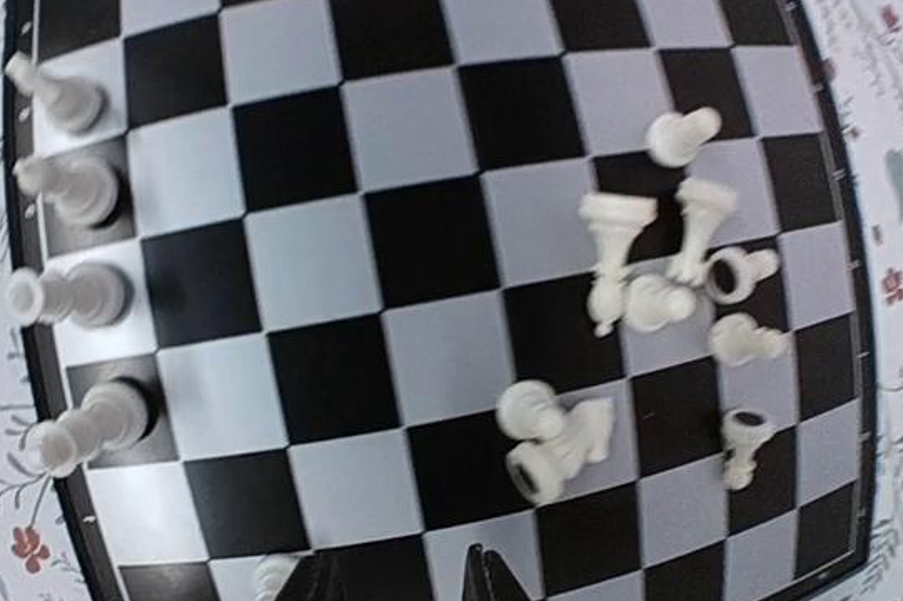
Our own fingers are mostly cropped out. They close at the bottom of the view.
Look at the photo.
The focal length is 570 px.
From the hand's current position, the white pawn at pixel (85,296) is to the left.
Measured at the fingertips, my distance to the chessboard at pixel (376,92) is 11.9 centimeters.
The gripper, to aim squarely at the white pawn at pixel (85,296), must move in the image up.
